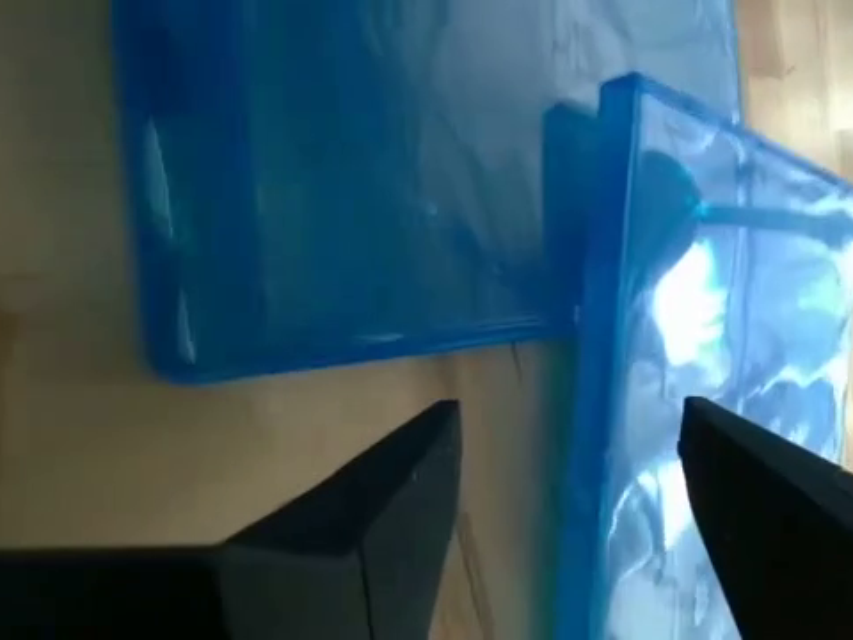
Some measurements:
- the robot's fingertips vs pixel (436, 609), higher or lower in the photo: higher
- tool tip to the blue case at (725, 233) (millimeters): 84
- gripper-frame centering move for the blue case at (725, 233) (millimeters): right by 49 / up by 22
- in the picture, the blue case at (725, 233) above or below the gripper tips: above
